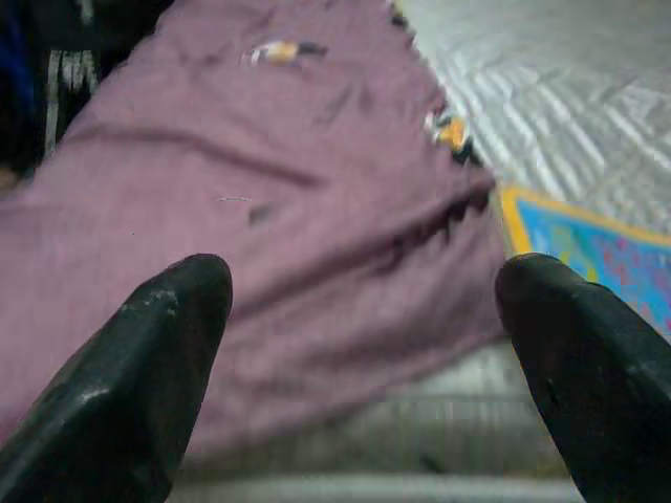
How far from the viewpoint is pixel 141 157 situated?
0.442 metres

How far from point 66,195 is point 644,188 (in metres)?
0.594

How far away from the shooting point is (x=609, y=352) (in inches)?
2.46

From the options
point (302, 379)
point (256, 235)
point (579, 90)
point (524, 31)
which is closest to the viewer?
point (302, 379)

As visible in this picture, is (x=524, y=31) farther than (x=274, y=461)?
Yes

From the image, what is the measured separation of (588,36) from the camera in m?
0.875

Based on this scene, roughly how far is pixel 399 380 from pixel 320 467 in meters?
0.083

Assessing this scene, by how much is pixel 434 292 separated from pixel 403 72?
433mm

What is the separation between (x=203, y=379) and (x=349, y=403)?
7.38 inches

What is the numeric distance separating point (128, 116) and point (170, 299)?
505 mm

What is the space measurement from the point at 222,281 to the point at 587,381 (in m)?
0.074

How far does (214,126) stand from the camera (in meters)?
0.483

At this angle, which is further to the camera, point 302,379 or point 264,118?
point 264,118

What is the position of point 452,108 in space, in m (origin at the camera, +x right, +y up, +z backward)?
(0.160, 0.203, -0.602)

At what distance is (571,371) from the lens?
0.072m

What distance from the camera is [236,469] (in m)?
0.276

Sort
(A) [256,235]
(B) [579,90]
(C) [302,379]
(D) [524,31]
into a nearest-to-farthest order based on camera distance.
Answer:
(C) [302,379] < (A) [256,235] < (B) [579,90] < (D) [524,31]

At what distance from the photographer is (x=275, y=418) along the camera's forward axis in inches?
9.72

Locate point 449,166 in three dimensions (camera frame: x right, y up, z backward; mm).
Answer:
(112, 88, -437)

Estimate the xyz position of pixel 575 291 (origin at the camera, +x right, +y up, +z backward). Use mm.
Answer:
(41, -7, -74)

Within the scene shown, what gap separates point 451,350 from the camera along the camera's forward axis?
0.285 meters

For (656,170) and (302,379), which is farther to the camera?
(656,170)

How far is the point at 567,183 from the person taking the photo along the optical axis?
1.553 feet
